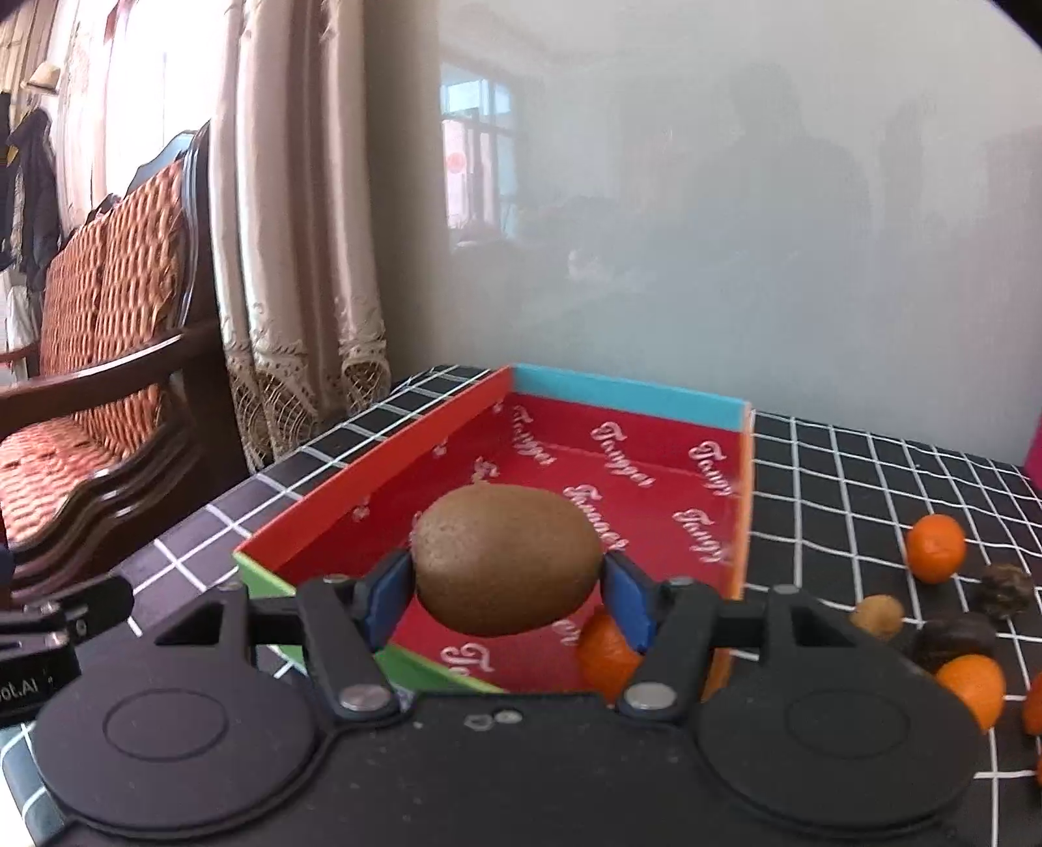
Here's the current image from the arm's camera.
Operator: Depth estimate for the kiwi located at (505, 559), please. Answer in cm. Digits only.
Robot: 10.9
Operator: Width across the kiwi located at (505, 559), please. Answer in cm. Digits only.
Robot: 4.6
